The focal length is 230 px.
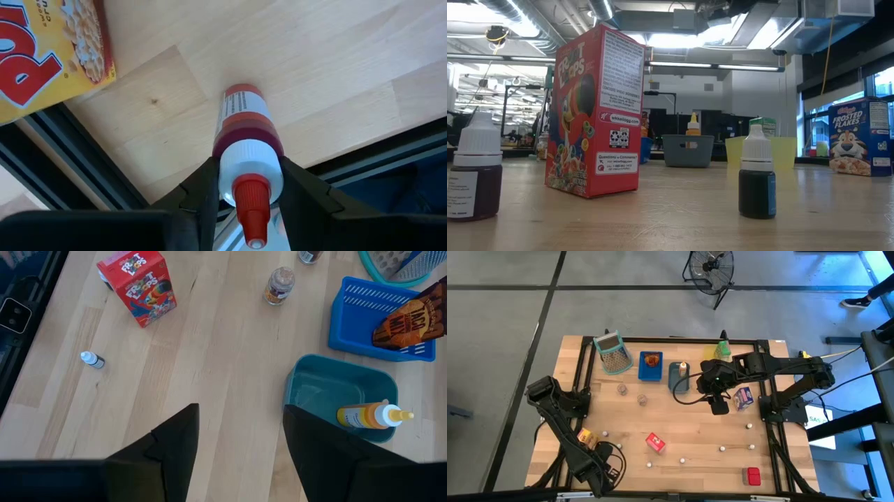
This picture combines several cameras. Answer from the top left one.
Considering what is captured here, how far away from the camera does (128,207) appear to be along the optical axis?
0.685 feet

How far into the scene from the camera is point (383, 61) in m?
0.157

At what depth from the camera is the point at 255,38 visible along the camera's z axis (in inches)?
6.11

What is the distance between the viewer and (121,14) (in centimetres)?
15.4

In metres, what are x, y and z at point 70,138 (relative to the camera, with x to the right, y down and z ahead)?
(-0.126, 0.009, 0.181)

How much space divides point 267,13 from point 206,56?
50 millimetres

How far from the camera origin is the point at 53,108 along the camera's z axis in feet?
0.573

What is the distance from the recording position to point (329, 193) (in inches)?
2.71

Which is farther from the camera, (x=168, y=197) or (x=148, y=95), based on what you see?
(x=148, y=95)

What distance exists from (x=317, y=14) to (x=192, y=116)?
0.115 metres

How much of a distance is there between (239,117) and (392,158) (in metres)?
0.157

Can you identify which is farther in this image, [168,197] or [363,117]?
[363,117]

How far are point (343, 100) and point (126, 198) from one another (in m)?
0.205

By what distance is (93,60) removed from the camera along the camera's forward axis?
0.470 feet

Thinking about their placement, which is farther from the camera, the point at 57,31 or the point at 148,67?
the point at 148,67

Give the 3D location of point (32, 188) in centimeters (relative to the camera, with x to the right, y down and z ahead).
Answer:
(-17.6, 5.5, 20.4)

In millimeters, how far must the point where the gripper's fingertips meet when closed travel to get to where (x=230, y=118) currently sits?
25

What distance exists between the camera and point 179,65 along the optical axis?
0.166 meters

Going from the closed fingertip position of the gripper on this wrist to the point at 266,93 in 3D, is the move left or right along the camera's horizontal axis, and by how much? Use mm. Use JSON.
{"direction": "right", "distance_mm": 21}

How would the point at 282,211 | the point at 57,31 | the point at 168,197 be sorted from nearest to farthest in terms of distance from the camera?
the point at 168,197 < the point at 282,211 < the point at 57,31

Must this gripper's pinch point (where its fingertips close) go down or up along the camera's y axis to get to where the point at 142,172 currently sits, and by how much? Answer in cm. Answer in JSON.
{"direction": "down", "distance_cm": 2.4}

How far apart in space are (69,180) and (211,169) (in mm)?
201

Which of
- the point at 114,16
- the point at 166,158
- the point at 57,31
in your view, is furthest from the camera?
the point at 166,158

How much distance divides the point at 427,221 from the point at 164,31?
16.4cm

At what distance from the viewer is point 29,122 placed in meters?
0.171

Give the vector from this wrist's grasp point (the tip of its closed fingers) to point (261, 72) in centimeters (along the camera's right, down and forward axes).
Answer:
(1.6, -5.9, 5.6)

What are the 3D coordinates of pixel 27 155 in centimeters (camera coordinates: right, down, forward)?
(-17.5, 2.4, 19.7)
